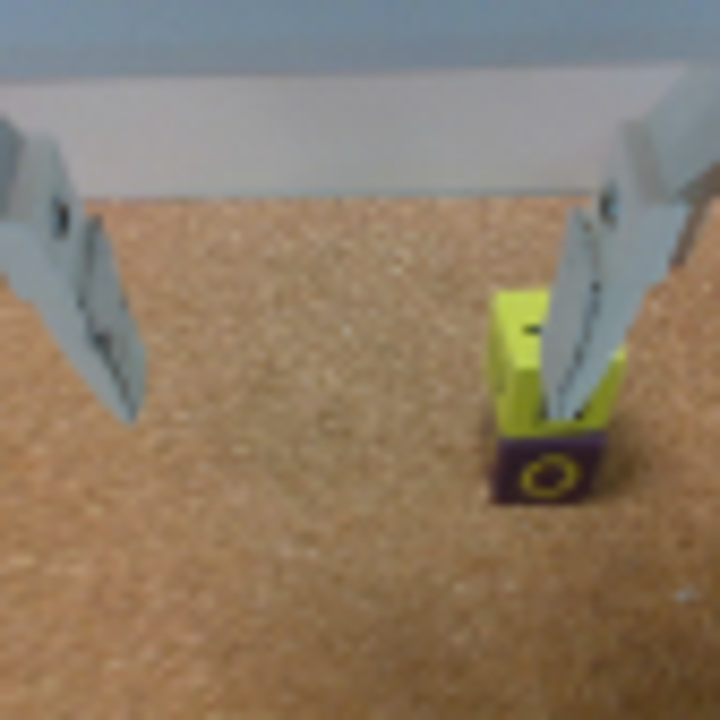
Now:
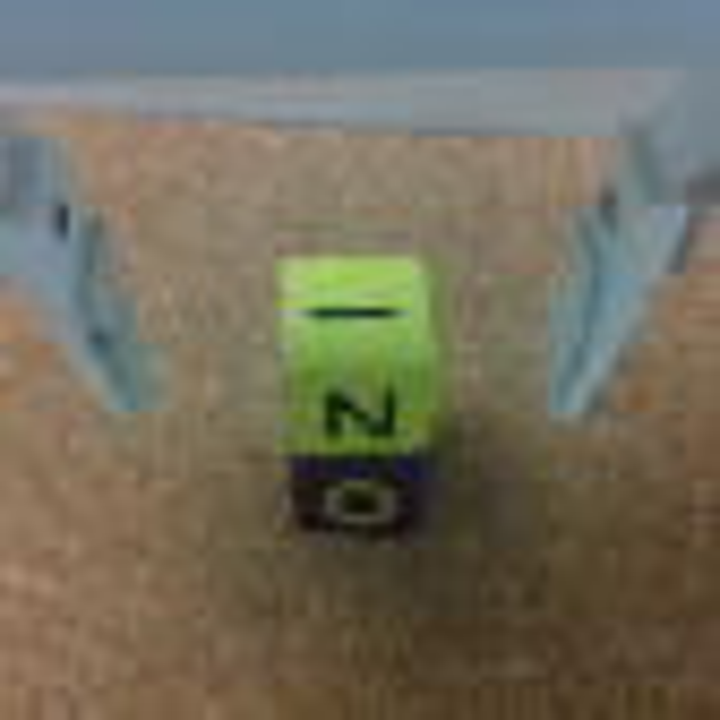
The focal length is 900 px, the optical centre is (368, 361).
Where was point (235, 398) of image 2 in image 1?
[422, 410]
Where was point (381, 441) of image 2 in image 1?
[573, 424]
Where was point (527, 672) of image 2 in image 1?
[690, 598]
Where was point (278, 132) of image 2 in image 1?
[408, 204]
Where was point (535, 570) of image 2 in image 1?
[683, 523]
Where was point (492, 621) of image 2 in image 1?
[657, 562]
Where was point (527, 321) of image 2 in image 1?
[638, 339]
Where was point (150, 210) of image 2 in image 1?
[320, 271]
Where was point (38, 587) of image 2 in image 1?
[306, 557]
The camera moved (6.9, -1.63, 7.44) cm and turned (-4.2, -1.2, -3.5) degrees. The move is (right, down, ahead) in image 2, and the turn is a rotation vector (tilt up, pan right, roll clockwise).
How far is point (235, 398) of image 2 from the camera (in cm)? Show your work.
In image 1: (422, 410)
Lens distortion: small
Corrected for the turn = (422, 410) rotated by (4.2, 1.2, 3.5) degrees = (440, 348)
Parallax in x = 440 - 235 = 205 px
Pixels from centre = 440 - 368 = 72 px
Depth = (focal length * move right - pixels from centre * move ahead) / parallax = (900 * 6.9 - 72 * 7.44) / 205 = (6210 - 535.68) / 205 = 5674.32 / 205 = 27.7 cm
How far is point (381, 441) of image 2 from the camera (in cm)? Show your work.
In image 1: (573, 424)
Lens distortion: small
Corrected for the turn = (573, 424) rotated by (4.2, 1.2, 3.5) degrees = (590, 371)
Parallax in x = 590 - 381 = 209 px
Pixels from centre = 590 - 368 = 222 px
Depth = (focal length * move right - pixels from centre * move ahead) / parallax = (900 * 6.9 - 222 * 7.44) / 209 = (6210 - 1651.68) / 209 = 4558.32 / 209 = 21.8 cm
